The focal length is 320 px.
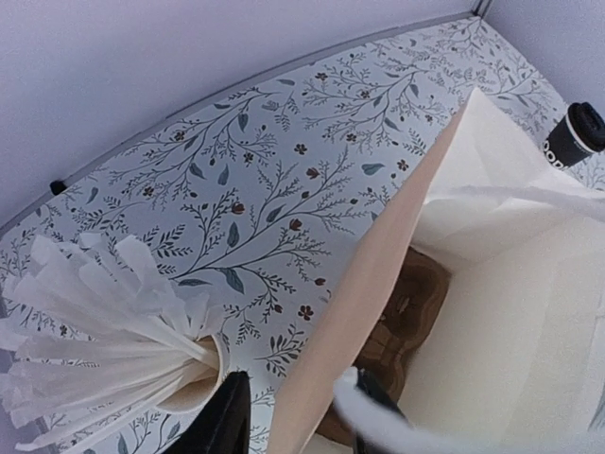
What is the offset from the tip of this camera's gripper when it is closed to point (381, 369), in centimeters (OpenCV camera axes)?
(8.2, 9.6, 20.1)

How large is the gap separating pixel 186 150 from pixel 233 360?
0.920ft

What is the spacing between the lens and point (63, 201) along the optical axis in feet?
1.27

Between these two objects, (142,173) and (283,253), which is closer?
(283,253)

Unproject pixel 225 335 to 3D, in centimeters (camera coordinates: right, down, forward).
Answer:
(-8.3, 12.7, 34.1)

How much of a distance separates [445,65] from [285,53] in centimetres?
29.6

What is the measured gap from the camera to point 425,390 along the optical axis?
0.24 meters

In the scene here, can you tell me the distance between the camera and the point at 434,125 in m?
0.45

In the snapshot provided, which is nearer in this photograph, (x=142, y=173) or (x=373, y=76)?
(x=142, y=173)

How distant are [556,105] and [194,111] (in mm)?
708

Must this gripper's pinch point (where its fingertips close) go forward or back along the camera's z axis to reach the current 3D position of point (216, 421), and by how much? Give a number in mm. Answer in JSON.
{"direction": "back", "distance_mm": 29}

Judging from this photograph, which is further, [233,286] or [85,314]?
[233,286]

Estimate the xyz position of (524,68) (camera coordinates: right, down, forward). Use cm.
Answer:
(49.1, -33.7, 53.2)

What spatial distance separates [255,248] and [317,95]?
250 millimetres

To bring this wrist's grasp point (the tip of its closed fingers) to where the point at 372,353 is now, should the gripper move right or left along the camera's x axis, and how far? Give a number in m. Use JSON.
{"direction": "right", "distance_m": 0.074}

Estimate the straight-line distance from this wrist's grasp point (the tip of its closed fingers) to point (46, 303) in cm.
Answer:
14.1

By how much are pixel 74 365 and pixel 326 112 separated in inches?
16.81

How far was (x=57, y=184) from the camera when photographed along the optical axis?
1.315 ft

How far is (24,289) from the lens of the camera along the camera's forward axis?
12.1cm

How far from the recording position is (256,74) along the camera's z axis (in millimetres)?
472

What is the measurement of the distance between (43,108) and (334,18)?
1.479ft

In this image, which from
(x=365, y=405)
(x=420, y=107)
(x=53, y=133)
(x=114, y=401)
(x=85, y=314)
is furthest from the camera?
(x=420, y=107)

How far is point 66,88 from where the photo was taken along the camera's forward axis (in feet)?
0.98

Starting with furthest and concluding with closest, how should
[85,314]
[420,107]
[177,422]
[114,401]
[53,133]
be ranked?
[420,107] > [53,133] > [177,422] > [114,401] > [85,314]

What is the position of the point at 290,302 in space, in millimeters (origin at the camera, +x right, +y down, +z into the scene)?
(-10, 90, 357)

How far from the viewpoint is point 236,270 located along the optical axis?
36.7 cm

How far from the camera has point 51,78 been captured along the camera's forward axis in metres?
0.27
